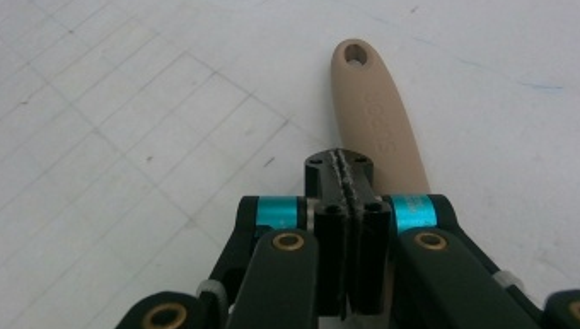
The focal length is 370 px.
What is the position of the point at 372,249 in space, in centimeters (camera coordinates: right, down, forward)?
(1.7, 1.7, 7.4)

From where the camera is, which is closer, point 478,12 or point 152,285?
point 152,285

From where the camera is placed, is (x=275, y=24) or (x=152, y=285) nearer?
(x=152, y=285)

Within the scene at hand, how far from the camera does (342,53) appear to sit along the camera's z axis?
128mm

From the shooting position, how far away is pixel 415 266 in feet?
0.203

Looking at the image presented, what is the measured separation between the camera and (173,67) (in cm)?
15.5

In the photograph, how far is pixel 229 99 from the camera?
14.3 cm

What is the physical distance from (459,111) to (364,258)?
77 mm

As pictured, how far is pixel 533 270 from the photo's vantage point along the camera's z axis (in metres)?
0.100

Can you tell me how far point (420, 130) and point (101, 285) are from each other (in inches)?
4.52

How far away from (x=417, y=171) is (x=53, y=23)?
18.4 centimetres

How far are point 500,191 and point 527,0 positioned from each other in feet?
0.285

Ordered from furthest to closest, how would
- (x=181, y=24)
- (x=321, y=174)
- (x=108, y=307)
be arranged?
(x=181, y=24) → (x=108, y=307) → (x=321, y=174)

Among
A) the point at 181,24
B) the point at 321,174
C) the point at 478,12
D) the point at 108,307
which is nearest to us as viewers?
the point at 321,174

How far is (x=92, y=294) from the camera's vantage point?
0.377ft

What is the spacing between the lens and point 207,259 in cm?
11.5

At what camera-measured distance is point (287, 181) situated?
0.404ft

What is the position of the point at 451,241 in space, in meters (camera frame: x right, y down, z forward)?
(0.030, 0.014, 0.068)

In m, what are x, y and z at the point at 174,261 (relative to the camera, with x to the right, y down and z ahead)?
(-0.036, 0.030, 0.116)

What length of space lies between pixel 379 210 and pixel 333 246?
1.2 cm

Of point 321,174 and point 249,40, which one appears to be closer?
point 321,174

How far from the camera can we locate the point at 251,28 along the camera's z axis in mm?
160

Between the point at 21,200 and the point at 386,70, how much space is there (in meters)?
0.139
